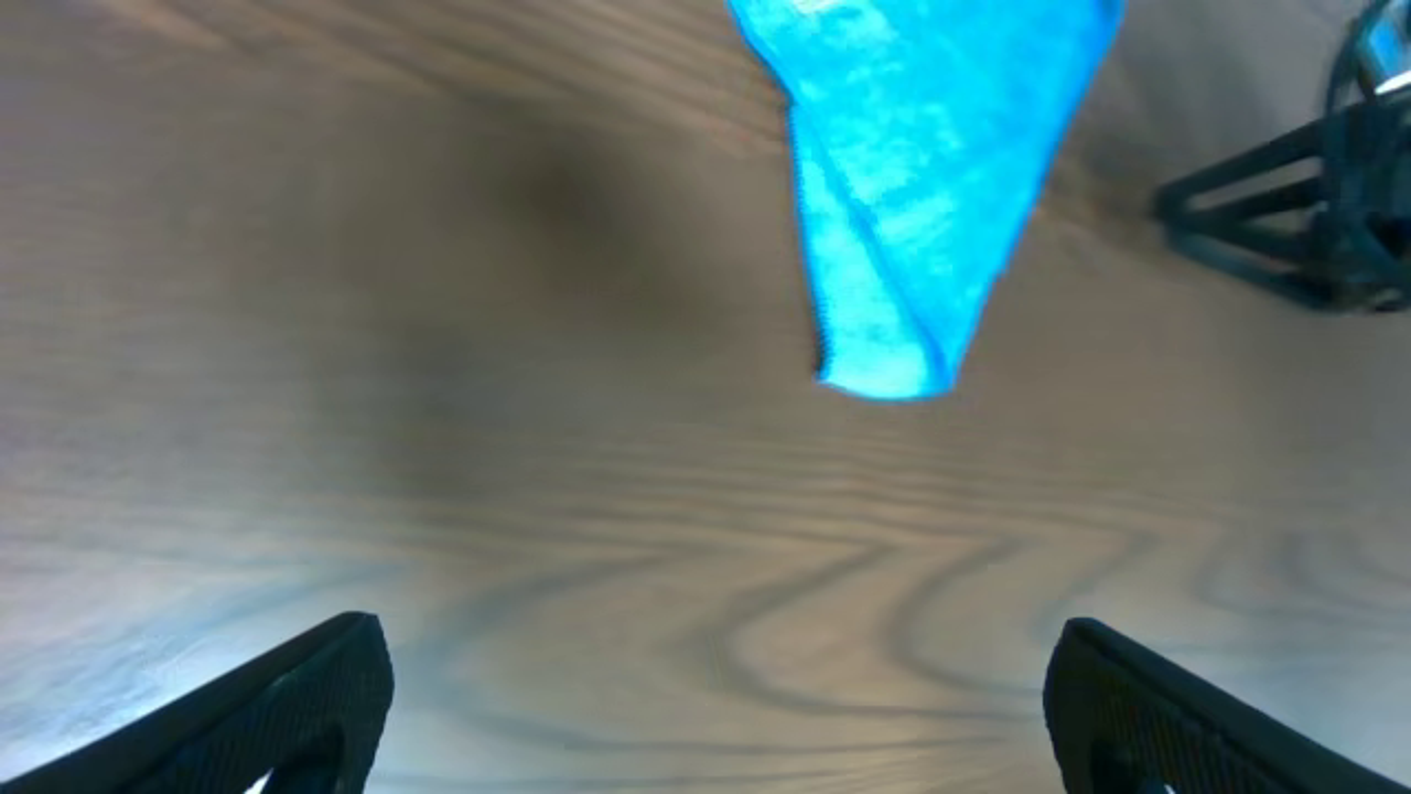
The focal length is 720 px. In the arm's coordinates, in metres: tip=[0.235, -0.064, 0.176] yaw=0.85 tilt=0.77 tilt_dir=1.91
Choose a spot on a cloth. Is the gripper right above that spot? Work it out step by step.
Cloth: at (933, 84)
Where the gripper would land: (485, 578)
Gap right in the picture ~ 0.215 m
Gap up in the picture ~ 0.260 m
Picture right, in the arm's axes = (cos(yaw), sin(yaw)) = (cos(0.85), sin(0.85)) = (0.660, 0.751)
Picture up, in the arm's axes = (-sin(yaw), cos(yaw)) = (-0.751, 0.660)
Move = gap right * picture right + gap up * picture up = 0.215 * (0.660, 0.751) + 0.260 * (-0.751, 0.660) = (-0.053, 0.333) m
Goal = tip + move = (0.235, -0.064) + (-0.053, 0.333) = (0.182, 0.269) m
Length of the move = sqrt((-0.053)**2 + 0.333**2) = 0.337 m
Lined up (within 0.02 m)? 0.337 >= 0.02, so no
